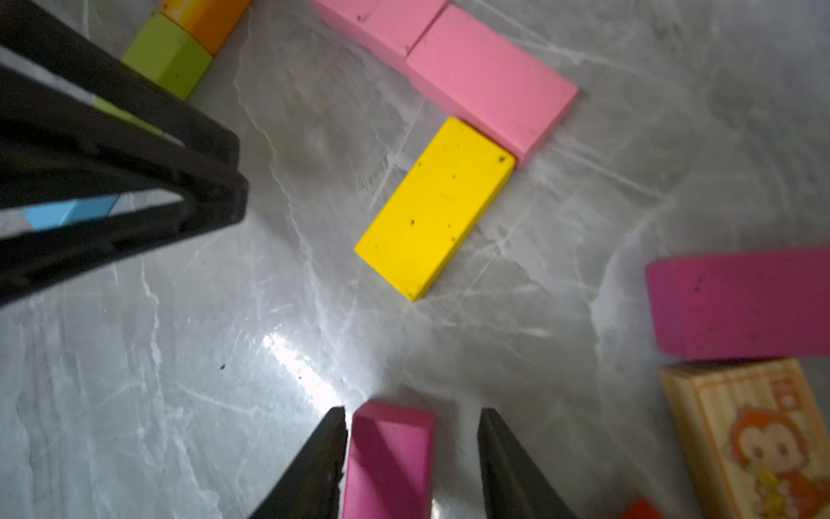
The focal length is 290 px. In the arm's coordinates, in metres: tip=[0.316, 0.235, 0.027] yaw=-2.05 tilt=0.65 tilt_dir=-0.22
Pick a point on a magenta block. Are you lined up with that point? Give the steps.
Magenta block: pixel (391, 453)
Going straight down, the gripper lands at: (416, 420)
Error right in the image ≈ -0.009 m
Error up in the image ≈ -0.009 m
Image right, in the arm's axes = (cos(yaw), sin(yaw)) = (cos(-2.05), sin(-2.05)) = (-0.461, -0.887)
Image up, in the arm's axes = (-sin(yaw), cos(yaw)) = (0.887, -0.461)
Move = error right × image right + error up × image up = -0.009 × (-0.461, -0.887) + (-0.009) × (0.887, -0.461) = (-0.004, 0.012) m
Target = tip + move = (0.316, 0.235) + (-0.004, 0.012) = (0.312, 0.247) m
Distance to move = √((-0.004)² + 0.012²) = 0.013 m
Lined up (within 0.02 m)? 0.013 < 0.02, so yes
